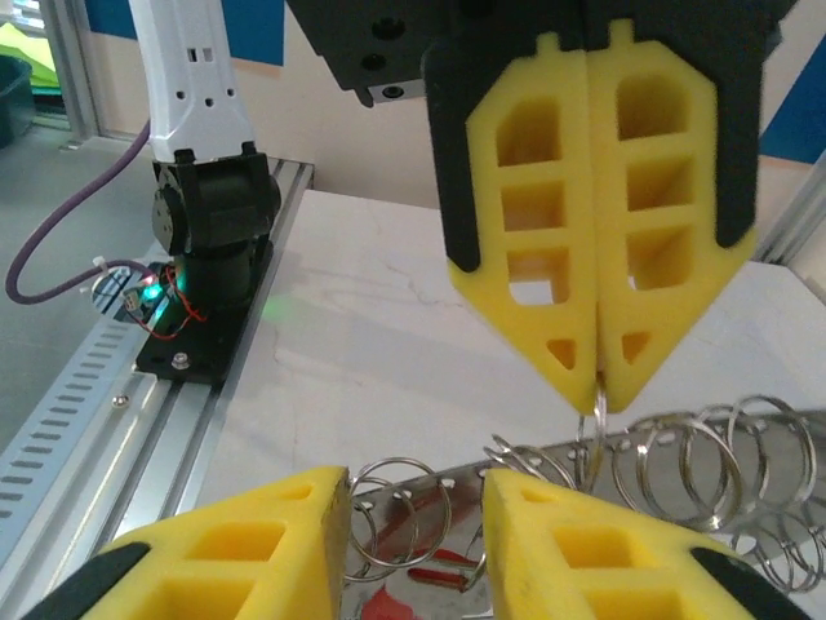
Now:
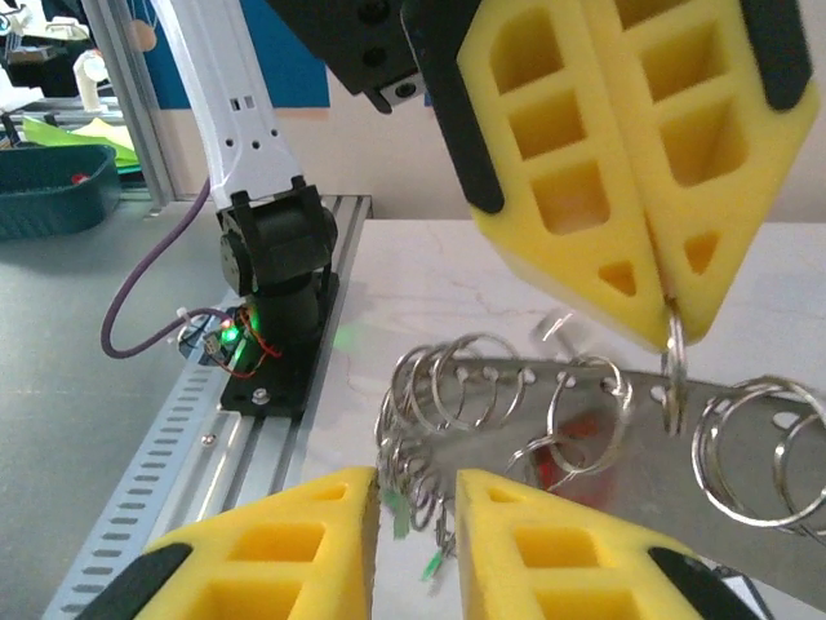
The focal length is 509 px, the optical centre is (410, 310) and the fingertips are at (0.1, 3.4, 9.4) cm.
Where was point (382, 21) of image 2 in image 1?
[393, 38]
